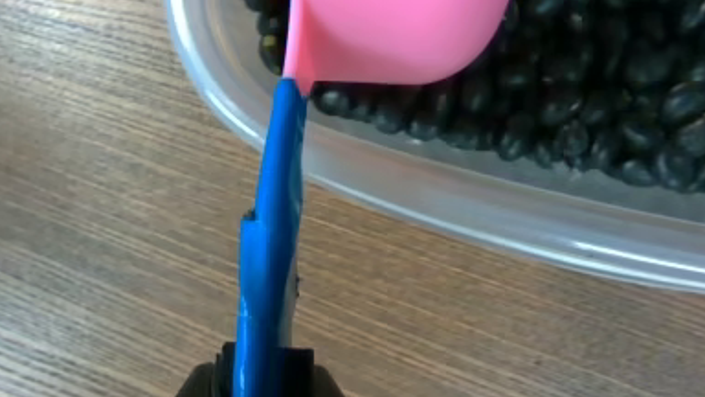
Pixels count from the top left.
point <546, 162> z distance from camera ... 14.7 cm
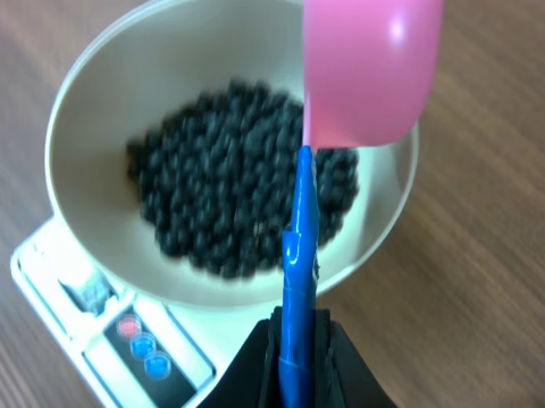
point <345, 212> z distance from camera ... 21.1 cm
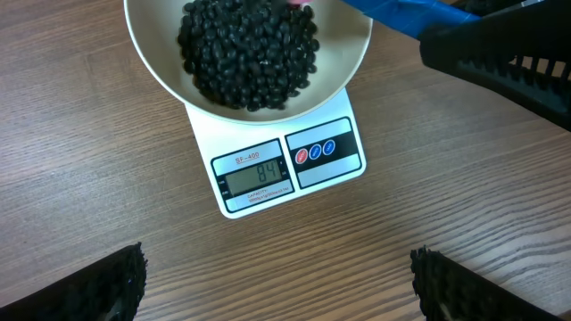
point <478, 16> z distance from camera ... 12.1 cm
